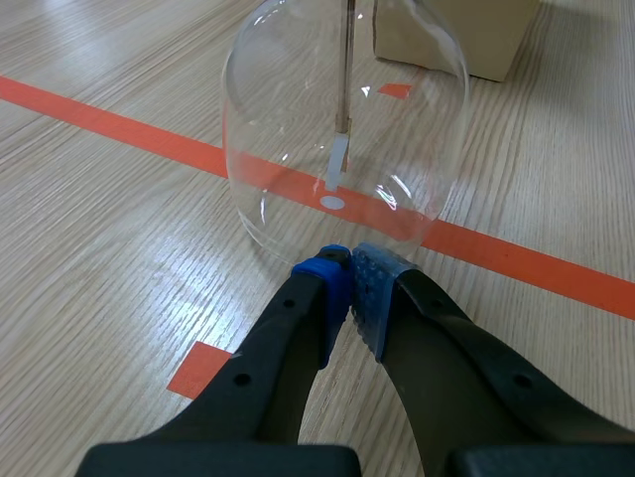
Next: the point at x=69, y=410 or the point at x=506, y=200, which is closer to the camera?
The point at x=69, y=410.
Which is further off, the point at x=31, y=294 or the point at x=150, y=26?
The point at x=150, y=26.
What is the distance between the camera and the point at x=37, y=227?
~18.2 cm.
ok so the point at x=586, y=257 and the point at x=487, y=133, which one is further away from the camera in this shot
The point at x=487, y=133.
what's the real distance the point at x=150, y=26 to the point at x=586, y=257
~35.1 cm.
